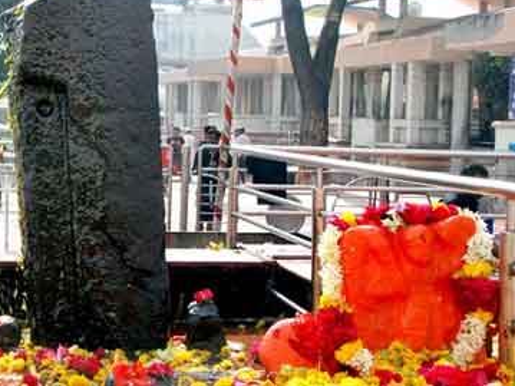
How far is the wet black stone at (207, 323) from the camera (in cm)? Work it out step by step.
Edges: (211, 300), (211, 352)
True size: about 26.6 cm
Size in pixels = 352 - 300 = 52 px
Focal length: about 870 px
Depth = focal length * true size / size in pixels = 870 * 26.6 / 52 = 445.0 cm
